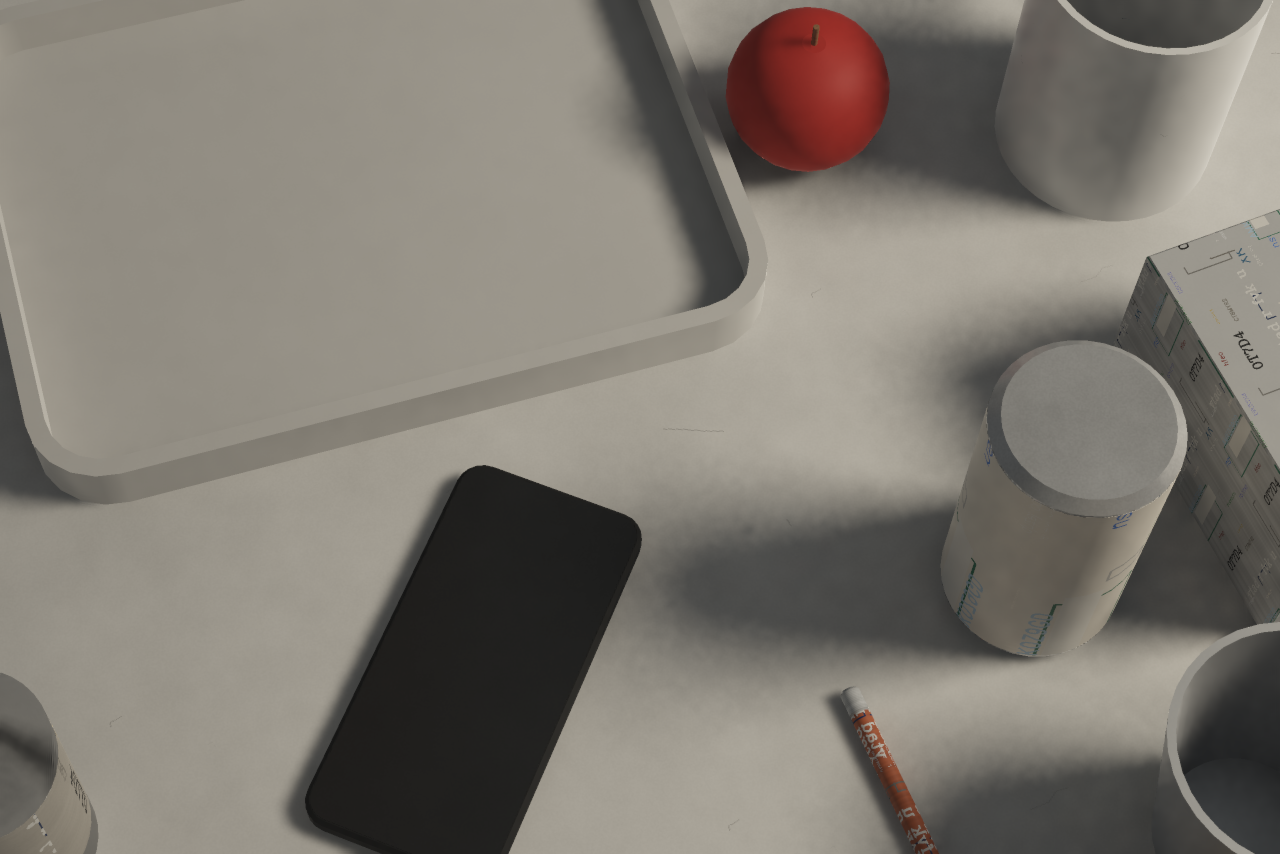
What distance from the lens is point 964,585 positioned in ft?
2.856

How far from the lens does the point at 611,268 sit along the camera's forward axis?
3.153ft

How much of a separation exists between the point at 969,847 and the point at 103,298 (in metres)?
0.391

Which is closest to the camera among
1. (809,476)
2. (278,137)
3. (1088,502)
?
(1088,502)

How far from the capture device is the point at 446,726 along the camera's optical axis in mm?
862

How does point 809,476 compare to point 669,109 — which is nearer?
point 809,476

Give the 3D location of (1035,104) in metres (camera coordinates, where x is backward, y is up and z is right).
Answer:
(-0.947, 0.125, 0.154)

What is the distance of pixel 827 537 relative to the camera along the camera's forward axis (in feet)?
2.986

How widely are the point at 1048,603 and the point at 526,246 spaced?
25.9 centimetres

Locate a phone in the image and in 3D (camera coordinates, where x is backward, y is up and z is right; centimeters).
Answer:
(475, 670), at (-87.2, -8.7, -5.9)

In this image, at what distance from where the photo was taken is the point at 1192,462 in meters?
0.902

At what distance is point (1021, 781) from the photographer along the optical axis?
0.866 meters

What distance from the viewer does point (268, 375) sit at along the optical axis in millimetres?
934

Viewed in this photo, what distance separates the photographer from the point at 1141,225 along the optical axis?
981mm

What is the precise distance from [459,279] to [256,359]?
8.5 centimetres

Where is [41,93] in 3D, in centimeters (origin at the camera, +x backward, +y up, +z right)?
(-99.4, 13.6, -24.4)

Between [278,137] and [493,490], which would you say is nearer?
[493,490]

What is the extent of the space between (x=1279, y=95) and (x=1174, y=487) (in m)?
0.195
